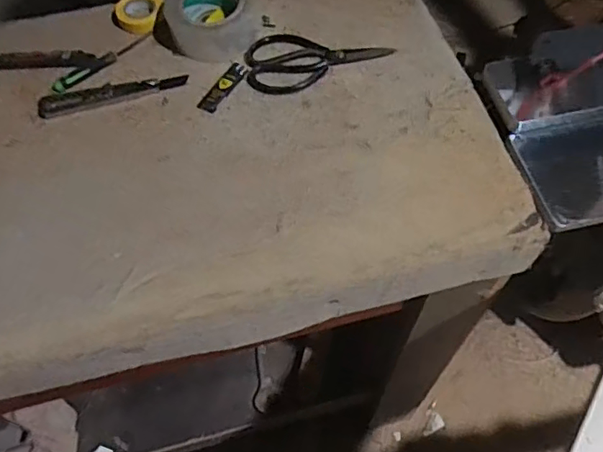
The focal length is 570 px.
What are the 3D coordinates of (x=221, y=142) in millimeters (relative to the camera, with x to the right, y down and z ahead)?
(-96, -100, 681)

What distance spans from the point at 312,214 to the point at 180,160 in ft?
0.553

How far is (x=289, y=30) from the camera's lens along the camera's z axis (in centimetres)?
78.6

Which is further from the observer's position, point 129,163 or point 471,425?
point 471,425

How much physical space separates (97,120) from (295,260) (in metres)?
0.302

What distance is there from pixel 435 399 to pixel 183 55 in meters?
1.068

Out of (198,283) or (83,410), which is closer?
(198,283)

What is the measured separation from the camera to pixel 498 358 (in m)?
1.485

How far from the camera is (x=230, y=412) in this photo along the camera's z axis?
1156 mm

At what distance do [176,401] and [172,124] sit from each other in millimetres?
641

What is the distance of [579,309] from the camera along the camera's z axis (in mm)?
1445

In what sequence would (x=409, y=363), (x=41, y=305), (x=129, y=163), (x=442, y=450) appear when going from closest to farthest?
(x=41, y=305)
(x=129, y=163)
(x=409, y=363)
(x=442, y=450)

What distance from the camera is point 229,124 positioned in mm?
694

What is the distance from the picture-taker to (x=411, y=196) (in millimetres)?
650

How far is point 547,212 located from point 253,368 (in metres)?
0.706

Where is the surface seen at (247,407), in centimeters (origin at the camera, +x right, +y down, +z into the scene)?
(-11.0, 36.7, 115.5)

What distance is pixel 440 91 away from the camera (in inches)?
28.20

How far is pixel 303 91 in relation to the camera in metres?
0.721

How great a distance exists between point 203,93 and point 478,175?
35.0cm

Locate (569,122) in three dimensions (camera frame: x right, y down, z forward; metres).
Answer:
(0.332, -0.128, 0.706)

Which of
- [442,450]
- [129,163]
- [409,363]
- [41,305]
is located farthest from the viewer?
[442,450]

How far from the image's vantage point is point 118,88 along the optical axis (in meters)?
0.711

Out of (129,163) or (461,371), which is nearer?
(129,163)
